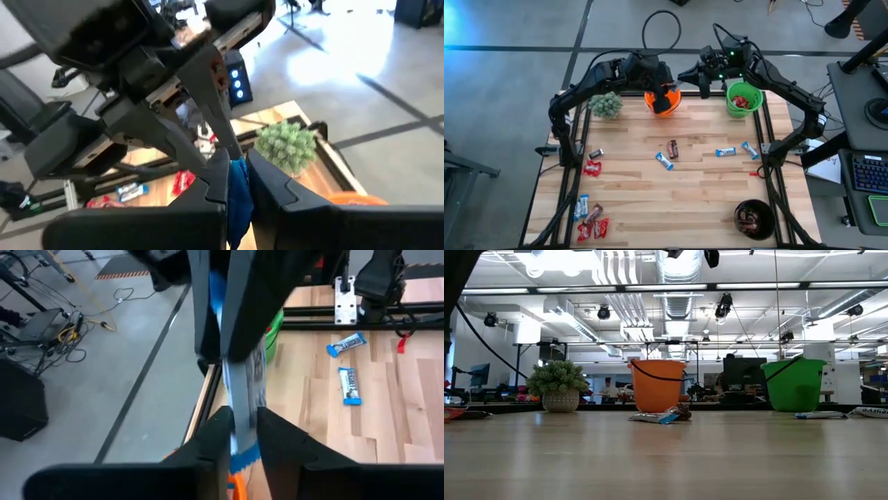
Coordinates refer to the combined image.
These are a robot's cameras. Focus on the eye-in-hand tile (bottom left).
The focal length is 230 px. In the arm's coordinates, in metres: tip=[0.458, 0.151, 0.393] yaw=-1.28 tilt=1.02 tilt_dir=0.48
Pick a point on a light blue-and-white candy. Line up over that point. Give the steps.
Light blue-and-white candy: pixel (244, 382)
Spot straight below the gripper: (244, 416)
Offset right in the picture ≈ 0.004 m
Offset up in the picture ≈ 0.006 m
Picture right, in the arm's axes = (cos(yaw), sin(yaw)) = (cos(-1.28), sin(-1.28)) = (0.287, -0.958)
Picture up, in the arm's axes = (-sin(yaw), cos(yaw)) = (0.958, 0.287)
Move = offset right × picture right + offset up × picture up = 0.004 × (0.287, -0.958) + 0.006 × (0.958, 0.287) = (0.007, -0.002) m
New position = tip + move = (0.458, 0.151) + (0.007, -0.002) = (0.465, 0.149) m
Length of the move = √(0.007² + (-0.002)²) = 0.007 m
Lined up to begin with (within 0.02 m)? 0.007 < 0.02, so yes
